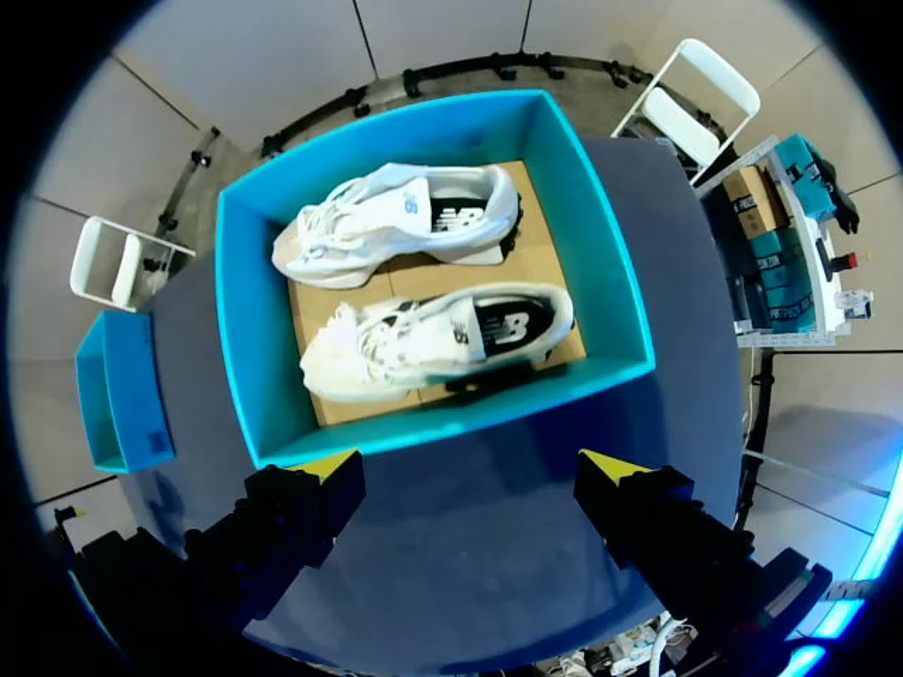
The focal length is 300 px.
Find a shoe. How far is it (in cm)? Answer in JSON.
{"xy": [446, 212], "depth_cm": 30.5}
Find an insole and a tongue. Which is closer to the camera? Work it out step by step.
Insole: at (512, 320), depth ≈ 29.8 cm
Tongue: at (446, 337), depth ≈ 24.5 cm
Compare the depths: 24.5 < 29.8
Answer: tongue
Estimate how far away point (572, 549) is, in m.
0.354
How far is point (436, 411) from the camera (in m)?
0.279
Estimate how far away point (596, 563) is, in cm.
35.5
